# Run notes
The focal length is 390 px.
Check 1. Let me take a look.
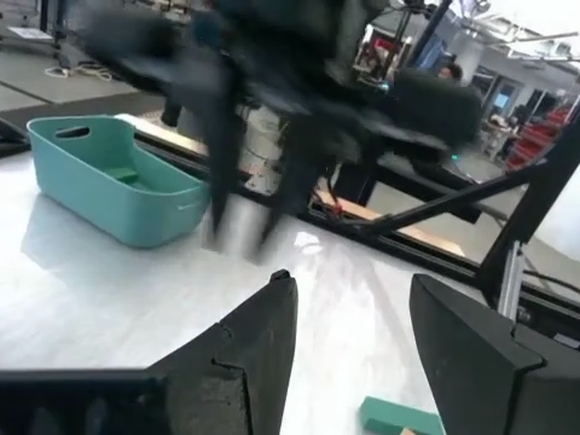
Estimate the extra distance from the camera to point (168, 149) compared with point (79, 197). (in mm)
255

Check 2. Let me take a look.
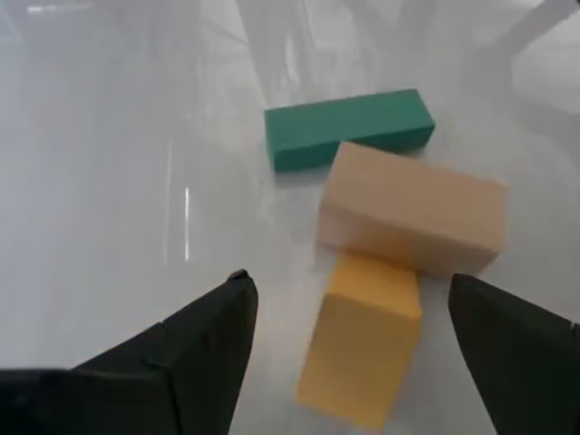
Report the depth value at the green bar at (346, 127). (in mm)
165

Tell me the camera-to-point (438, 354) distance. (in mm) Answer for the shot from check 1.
84

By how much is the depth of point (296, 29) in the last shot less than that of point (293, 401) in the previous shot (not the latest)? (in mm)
114

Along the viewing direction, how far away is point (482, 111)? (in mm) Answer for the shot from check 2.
192

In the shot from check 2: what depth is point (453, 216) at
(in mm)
125

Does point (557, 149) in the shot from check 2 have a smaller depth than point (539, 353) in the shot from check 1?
No.

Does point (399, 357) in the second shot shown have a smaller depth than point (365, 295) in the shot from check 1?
Yes.

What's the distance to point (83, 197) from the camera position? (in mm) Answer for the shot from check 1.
451

